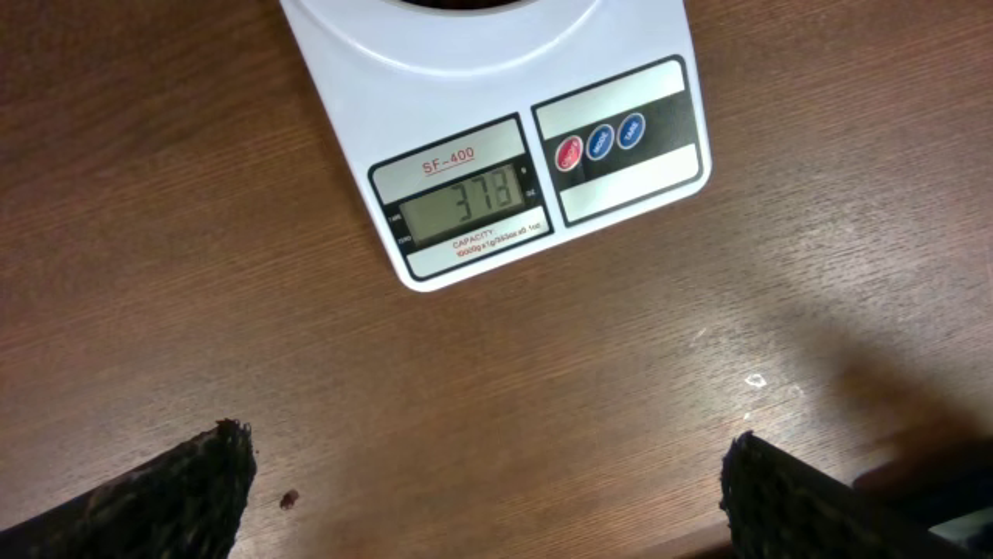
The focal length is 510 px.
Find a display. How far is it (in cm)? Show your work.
Pixel: (456, 207)
Edges: (408, 225), (517, 183)
Size in pixels = sqrt((517 - 408)^2 + (225 - 183)^2) = 117 px
Physical size ≈ 5.1 cm
Distance = focal length * physical size / size in pixels = 510 * 5.1 / 117 = 22.2 cm
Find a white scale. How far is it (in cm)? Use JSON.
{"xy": [515, 111], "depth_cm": 21.0}
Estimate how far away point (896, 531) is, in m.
0.06
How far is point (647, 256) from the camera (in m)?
0.26
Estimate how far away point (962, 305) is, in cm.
27.9
